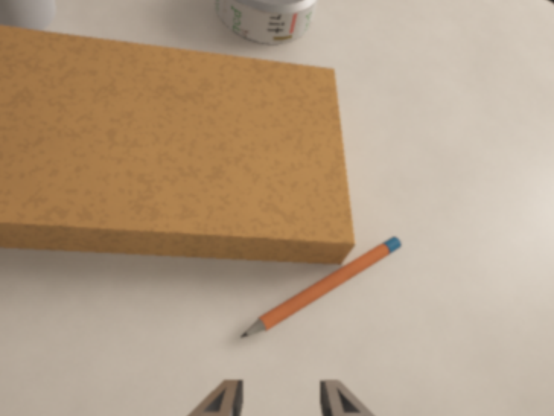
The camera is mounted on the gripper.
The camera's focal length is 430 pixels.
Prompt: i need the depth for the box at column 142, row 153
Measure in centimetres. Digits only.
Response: 26.1

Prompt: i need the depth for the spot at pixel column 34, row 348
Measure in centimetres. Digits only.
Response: 21.8

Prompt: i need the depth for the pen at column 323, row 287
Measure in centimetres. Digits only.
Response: 25.6

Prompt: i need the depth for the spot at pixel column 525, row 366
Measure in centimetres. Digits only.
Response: 26.1

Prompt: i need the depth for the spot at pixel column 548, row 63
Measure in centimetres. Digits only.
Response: 43.8

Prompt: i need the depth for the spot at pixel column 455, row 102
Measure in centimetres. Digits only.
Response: 38.3

